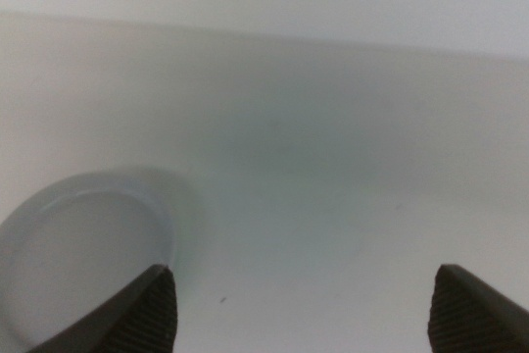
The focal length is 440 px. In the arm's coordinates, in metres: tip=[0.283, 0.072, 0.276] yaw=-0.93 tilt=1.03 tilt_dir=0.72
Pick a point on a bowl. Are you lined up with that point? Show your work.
Bowl: at (71, 244)
Going straight down, the gripper lands: below the picture
Gap right in the picture ≈ -0.254 m
Gap up in the picture ≈ 0.172 m
Picture right, in the arm's axes = (cos(yaw), sin(yaw)) = (cos(-0.93), sin(-0.93)) = (0.598, -0.802)
Picture up, in the arm's axes = (-sin(yaw), cos(yaw)) = (0.802, 0.598)
Move = gap right × picture right + gap up × picture up = -0.254 × (0.598, -0.802) + 0.172 × (0.802, 0.598) = (-0.014, 0.307) m
Goal = tip + move = (0.283, 0.072) + (-0.014, 0.307) = (0.269, 0.379) m
Length of the move = √((-0.014)² + 0.307²) = 0.307 m
Lined up (within 0.02 m)? 0.307 ≥ 0.02, so no
